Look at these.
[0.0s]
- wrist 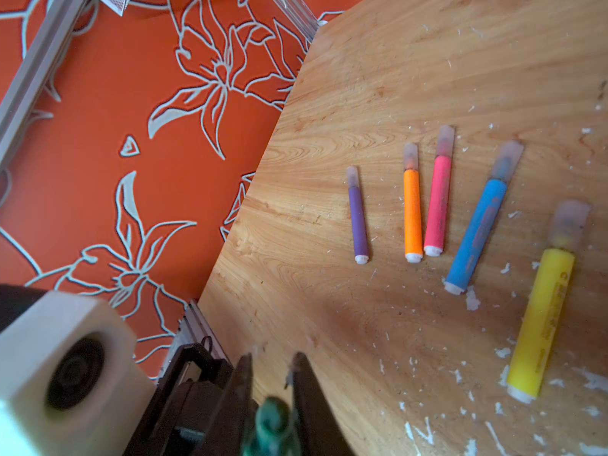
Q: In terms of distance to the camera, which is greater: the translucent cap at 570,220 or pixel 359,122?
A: pixel 359,122
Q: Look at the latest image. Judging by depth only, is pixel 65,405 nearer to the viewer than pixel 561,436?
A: yes
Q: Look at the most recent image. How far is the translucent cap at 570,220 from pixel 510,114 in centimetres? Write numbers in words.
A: twelve centimetres
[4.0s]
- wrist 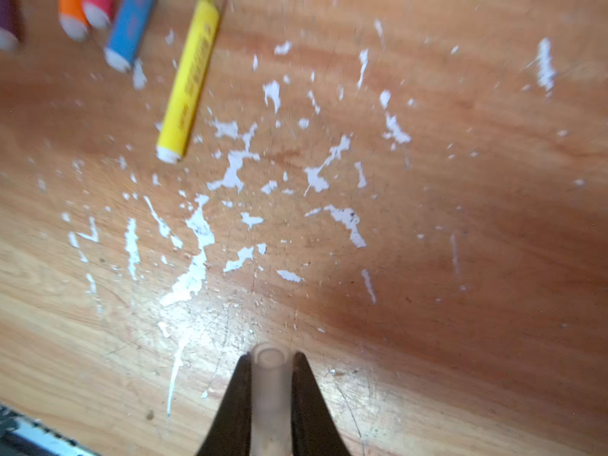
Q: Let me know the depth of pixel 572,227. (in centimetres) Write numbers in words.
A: sixteen centimetres
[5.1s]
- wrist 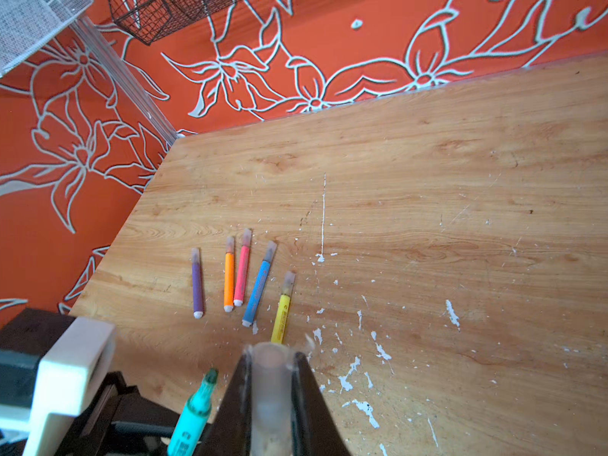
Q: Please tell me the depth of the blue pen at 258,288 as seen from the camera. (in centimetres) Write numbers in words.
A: forty centimetres
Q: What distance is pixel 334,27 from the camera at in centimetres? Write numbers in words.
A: fifty centimetres
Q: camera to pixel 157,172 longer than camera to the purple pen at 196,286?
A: yes
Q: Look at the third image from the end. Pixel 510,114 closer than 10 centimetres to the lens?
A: no
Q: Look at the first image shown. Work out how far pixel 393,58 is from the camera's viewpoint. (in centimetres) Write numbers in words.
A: forty-one centimetres
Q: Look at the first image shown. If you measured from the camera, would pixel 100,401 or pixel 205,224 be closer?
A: pixel 100,401
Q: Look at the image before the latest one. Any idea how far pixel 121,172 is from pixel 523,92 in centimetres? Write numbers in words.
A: twenty-five centimetres
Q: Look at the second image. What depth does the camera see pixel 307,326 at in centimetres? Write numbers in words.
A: sixteen centimetres
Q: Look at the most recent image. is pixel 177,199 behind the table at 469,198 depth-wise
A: yes
